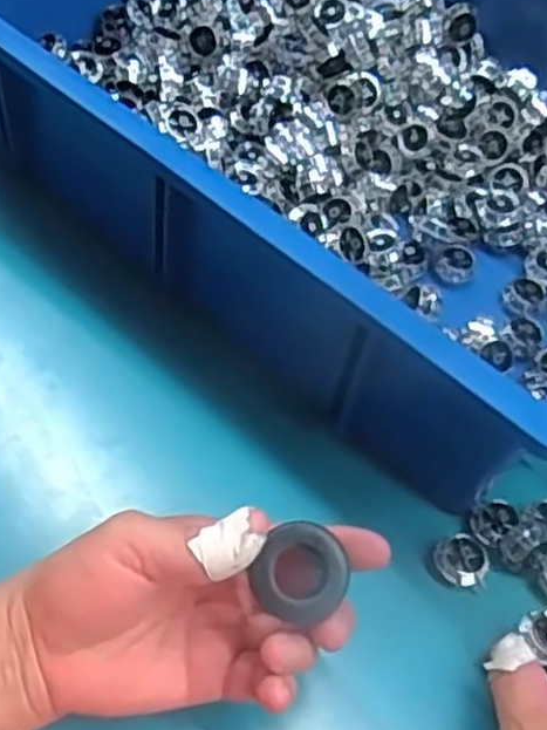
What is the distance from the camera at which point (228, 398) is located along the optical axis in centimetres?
43.0

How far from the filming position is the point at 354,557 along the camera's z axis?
0.334m

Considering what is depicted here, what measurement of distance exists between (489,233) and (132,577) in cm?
34.1

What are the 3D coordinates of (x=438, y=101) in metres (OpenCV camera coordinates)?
(0.109, -0.174, 0.581)

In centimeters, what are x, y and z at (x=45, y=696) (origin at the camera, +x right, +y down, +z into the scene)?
(-9.1, 13.2, 32.3)

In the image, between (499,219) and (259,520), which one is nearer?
(259,520)

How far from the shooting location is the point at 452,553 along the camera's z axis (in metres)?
0.417

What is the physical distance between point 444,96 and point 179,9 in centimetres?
19.2

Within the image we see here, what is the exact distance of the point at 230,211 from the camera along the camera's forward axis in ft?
1.306

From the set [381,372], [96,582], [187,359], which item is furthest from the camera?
[187,359]

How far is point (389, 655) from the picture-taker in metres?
0.388

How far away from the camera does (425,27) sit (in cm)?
58.4

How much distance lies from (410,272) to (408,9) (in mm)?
202

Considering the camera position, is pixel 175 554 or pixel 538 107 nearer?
pixel 175 554

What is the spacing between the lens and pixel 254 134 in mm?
552

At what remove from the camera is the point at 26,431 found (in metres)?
0.431

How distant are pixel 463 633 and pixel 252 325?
18.0 centimetres

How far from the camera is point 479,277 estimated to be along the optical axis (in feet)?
1.742

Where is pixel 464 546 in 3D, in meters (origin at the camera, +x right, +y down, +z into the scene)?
(0.093, 0.090, 0.416)

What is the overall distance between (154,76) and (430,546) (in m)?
0.355

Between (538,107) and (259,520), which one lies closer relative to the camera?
(259,520)

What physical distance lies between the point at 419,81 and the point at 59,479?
359 millimetres

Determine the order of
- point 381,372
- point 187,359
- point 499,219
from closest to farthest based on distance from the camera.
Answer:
point 381,372, point 187,359, point 499,219
